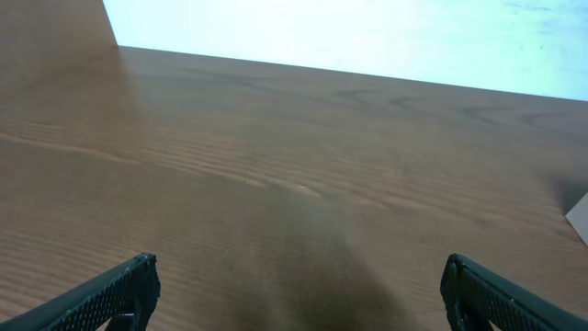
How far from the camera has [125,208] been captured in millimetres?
305

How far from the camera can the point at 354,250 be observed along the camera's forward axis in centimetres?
27.8

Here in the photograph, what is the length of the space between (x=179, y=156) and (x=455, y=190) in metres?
0.333

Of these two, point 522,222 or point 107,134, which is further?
point 107,134

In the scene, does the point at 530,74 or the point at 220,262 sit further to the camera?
the point at 530,74

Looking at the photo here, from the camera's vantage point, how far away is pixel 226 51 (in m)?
0.617

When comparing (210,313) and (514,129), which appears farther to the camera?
(514,129)

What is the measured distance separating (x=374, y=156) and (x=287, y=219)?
0.500 ft

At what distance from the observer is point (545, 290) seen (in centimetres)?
25.4

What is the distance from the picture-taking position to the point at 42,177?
0.334 metres

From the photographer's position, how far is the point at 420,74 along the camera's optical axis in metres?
0.567

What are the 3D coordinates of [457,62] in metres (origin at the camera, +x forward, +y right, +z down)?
(0.538, 0.294, -0.189)

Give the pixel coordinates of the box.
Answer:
[580, 216]

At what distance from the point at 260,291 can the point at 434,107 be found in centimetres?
40.9

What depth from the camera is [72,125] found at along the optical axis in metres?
0.416

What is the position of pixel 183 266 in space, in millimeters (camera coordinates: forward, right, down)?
(259, -99, 88)

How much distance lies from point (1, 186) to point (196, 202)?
0.709ft

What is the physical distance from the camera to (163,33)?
61.9 centimetres
